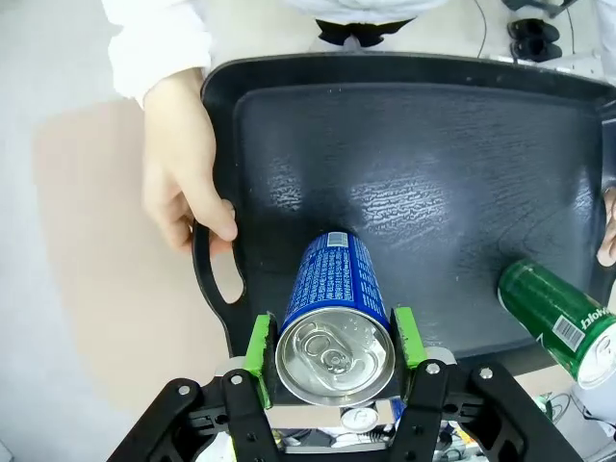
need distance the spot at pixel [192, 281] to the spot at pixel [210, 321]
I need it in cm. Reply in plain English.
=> From the spot at pixel [192, 281] to the spot at pixel [210, 321] it is 7.3 cm.
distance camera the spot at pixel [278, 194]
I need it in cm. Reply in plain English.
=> From where the picture was taken, the spot at pixel [278, 194] is about 28.3 cm away.
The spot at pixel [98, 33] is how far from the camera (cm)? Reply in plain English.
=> Seen from the camera, the spot at pixel [98, 33] lies at a depth of 92.1 cm.
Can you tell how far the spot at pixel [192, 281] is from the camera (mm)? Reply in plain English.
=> Looking through the camera, the spot at pixel [192, 281] is about 507 mm away.
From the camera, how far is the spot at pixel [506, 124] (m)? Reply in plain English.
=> The spot at pixel [506, 124] sits 0.262 m from the camera.
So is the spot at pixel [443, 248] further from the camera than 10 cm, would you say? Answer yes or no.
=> yes
